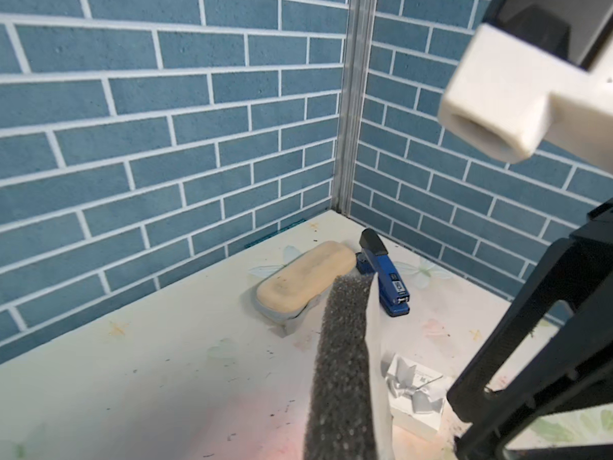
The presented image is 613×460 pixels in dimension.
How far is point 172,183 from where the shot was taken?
526 millimetres

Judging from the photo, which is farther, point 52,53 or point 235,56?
point 235,56

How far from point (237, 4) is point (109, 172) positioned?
26.1cm

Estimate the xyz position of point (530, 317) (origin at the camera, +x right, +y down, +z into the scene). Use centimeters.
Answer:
(8.5, 3.1, 11.6)

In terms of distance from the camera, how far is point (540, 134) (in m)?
0.09

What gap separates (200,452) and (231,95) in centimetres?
43.6

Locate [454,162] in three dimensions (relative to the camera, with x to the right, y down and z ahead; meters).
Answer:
(0.270, -0.112, 0.607)

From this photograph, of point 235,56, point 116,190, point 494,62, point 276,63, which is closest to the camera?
point 494,62

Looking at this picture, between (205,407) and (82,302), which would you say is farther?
(82,302)

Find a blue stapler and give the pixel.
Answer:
[385, 281]

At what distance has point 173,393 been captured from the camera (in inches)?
14.98

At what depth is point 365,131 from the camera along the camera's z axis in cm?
71.9

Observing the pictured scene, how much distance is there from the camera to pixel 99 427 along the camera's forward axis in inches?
13.75

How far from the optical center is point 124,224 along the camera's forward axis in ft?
1.63

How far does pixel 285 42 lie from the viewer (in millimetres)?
585

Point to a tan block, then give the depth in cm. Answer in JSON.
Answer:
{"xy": [304, 282], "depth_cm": 47.5}

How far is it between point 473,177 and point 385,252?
21.6 cm

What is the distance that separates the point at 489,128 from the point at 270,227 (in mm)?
621

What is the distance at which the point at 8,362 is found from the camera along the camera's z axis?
1.363ft
